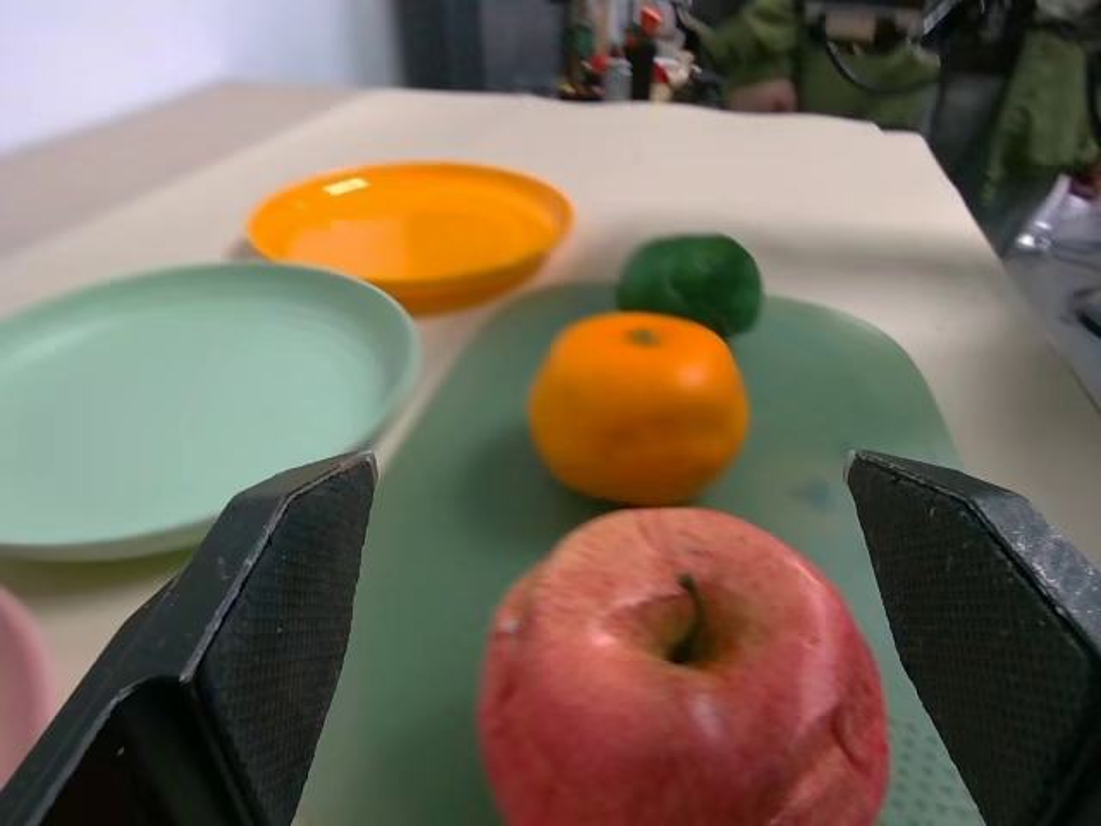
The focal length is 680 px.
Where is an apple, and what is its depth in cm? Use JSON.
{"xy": [682, 689], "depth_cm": 11.1}
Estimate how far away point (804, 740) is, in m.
0.106
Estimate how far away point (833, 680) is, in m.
0.113
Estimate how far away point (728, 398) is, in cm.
21.0
